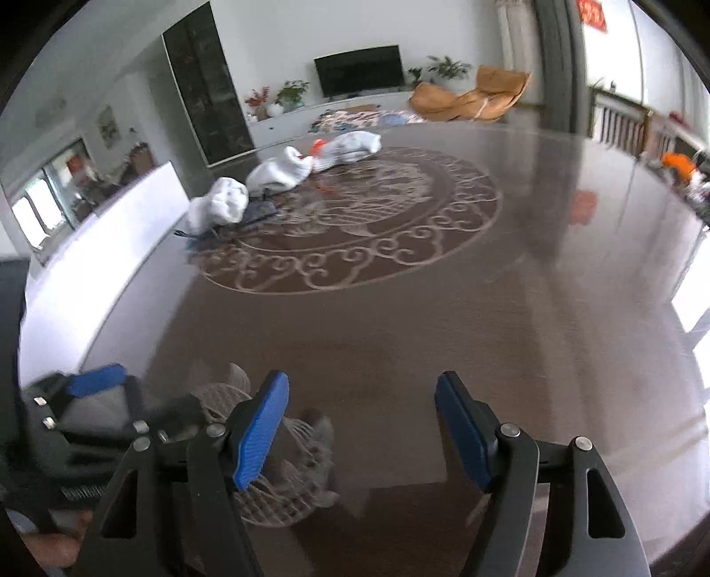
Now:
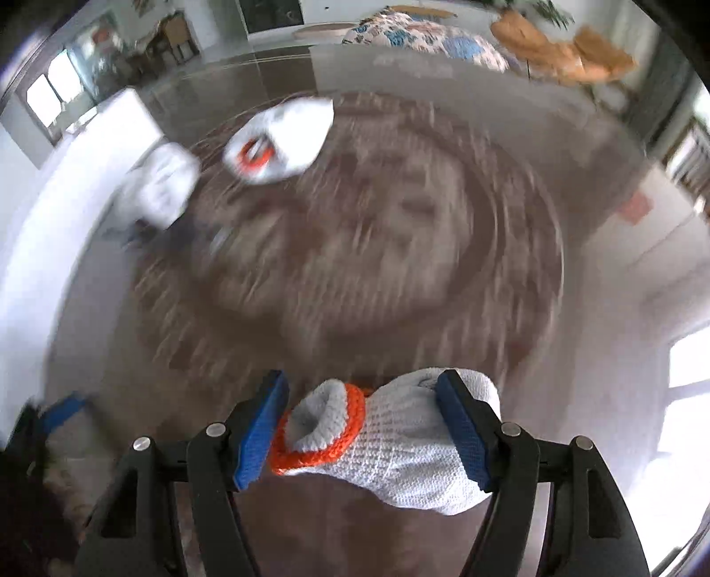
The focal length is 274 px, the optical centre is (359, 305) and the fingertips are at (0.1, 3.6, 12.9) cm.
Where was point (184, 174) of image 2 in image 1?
[242, 191]
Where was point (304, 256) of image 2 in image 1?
[341, 210]
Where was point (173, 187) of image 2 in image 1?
[236, 199]
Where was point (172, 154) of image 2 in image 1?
[232, 180]
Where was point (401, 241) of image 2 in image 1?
[395, 191]
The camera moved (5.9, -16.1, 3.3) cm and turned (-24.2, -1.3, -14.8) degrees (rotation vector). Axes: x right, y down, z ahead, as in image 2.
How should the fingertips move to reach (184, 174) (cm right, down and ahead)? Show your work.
In image 1: (242, 191)
Lens distortion: large, but it mostly cancels out here
Without the rotation = (242, 191) rotated by (24.2, 1.3, 14.8) degrees = (270, -24)
Disparity in y = -24 - 174 = -198 px
Pixels from centre = -24 - 305 = -329 px
Depth = (focal length × move down - pixels from centre × move ahead) / disparity = (274 × (-16.1) - (-329) × 3.3) / (-198) = (-4411.4 - (-1085.7)) / (-198) = -3325.7 / (-198) = 16.8 cm
Right of the camera ≈ -14.0 cm
Down from the camera ≈ -10.5 cm
Offset = (right, down, depth) - fingertips = (-14.0, -10.5, 16.8) - (0.1, 3.6, 12.9) = (-14.1, -14.1, 3.9) cm
Between the fingers? no
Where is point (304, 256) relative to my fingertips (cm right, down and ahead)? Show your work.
In image 1: (341, 210)
Lens distortion: small
Without the rotation = (341, 210) rotated by (24.2, 1.3, 14.8) degrees = (393, 47)
Disparity in y = 47 - 256 = -209 px
Pixels from centre = 47 - 305 = -258 px
Depth = (focal length × move down - pixels from centre × move ahead) / disparity = (274 × (-16.1) - (-258) × 3.3) / (-209) = (-4411.4 - (-851.4)) / (-209) = -3560 / (-209) = 17.0 cm
Right of the camera = (x - centre x) × depth / focal length = (304 - 359) × 17.0 / 274 = -3.4 cm
Down from the camera = (y - centre y) × depth / focal length = (256 - 305) × 17.0 / 274 = -3.0 cm
Offset = (right, down, depth) - fingertips = (-3.4, -3.0, 17.0) - (0.1, 3.6, 12.9) = (-3.5, -6.6, 4.1) cm
Between the fingers? no
